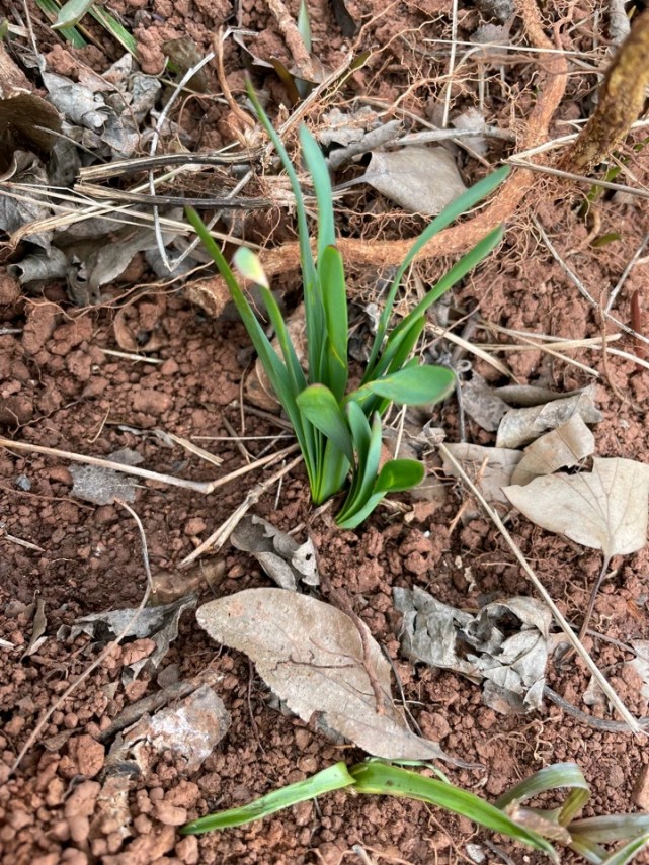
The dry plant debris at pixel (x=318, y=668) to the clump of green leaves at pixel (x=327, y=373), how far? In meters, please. 0.106 m
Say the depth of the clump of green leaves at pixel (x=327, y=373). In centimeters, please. 36.6 cm
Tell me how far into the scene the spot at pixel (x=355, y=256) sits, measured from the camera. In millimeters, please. 422 mm
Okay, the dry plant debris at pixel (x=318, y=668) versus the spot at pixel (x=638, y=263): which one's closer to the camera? the dry plant debris at pixel (x=318, y=668)
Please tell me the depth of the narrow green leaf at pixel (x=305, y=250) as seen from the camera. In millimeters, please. 342 mm
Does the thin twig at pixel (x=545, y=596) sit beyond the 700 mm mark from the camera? no
